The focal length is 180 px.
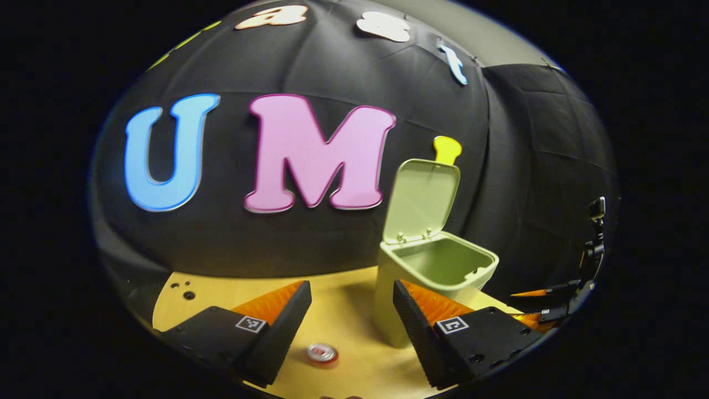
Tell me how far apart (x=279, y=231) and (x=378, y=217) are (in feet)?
0.94

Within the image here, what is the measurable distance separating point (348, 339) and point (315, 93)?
0.70 metres

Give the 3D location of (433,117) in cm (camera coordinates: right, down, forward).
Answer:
(25.9, -32.1, 46.8)

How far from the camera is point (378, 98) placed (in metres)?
0.39

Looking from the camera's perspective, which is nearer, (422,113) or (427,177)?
(427,177)

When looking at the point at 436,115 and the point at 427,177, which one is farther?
the point at 436,115

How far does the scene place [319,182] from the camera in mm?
413

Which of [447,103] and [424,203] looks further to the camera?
[447,103]

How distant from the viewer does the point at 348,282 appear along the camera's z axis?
59.8 centimetres

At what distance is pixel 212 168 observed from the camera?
11.88 inches

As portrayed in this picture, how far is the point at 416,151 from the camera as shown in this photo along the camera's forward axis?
1.584ft

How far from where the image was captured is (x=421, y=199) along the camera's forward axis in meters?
0.36

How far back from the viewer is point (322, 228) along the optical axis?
0.47 meters

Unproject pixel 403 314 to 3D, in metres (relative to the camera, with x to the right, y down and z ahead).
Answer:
(0.038, 0.095, 0.108)

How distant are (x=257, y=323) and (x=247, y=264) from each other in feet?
1.51

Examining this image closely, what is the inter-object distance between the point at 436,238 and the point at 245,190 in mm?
483

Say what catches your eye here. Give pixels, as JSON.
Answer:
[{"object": "pop can", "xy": [322, 353]}]

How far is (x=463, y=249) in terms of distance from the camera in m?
0.36
